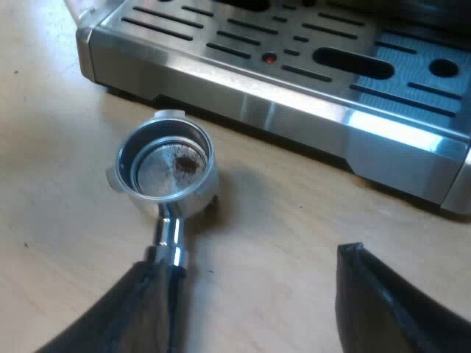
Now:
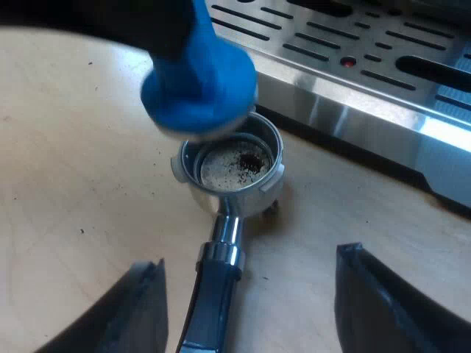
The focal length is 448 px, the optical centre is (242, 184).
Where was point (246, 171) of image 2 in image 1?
[183, 174]
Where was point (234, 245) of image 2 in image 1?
[177, 246]
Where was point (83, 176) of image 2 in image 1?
[20, 190]
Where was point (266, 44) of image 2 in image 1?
[190, 44]
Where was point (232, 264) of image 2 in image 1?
[177, 264]
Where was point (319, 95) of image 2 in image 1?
[247, 93]
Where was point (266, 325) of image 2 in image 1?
[215, 315]
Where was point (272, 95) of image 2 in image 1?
[201, 94]
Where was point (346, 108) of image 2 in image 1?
[273, 104]
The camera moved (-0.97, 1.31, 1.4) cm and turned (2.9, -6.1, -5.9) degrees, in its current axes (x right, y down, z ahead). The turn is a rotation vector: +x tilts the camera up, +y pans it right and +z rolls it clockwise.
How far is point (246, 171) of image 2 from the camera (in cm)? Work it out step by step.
Match in image 1: (183, 174)
Lens distortion: small
Corrected for the turn = (183, 174) rotated by (-2.9, 6.1, 5.9) degrees = (231, 193)
Parallax in y = 193 - 171 = 22 px
Pixels from centre = 193 - 184 = 9 px
Depth = (focal length * move down - pixels from centre * move ahead) / parallax = (448 * 1.31 - 9 * 1.4) / 22 = (586.88 - 12.6) / 22 = 574.28 / 22 = 26.1 cm
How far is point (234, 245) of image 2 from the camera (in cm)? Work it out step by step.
Match in image 1: (177, 246)
Lens distortion: small
Corrected for the turn = (177, 246) rotated by (-2.9, 6.1, 5.9) degrees = (218, 264)
Parallax in y = 264 - 245 = 19 px
Pixels from centre = 264 - 184 = 80 px
Depth = (focal length * move down - pixels from centre * move ahead) / parallax = (448 * 1.31 - 80 * 1.4) / 19 = (586.88 - 112) / 19 = 474.88 / 19 = 25.0 cm
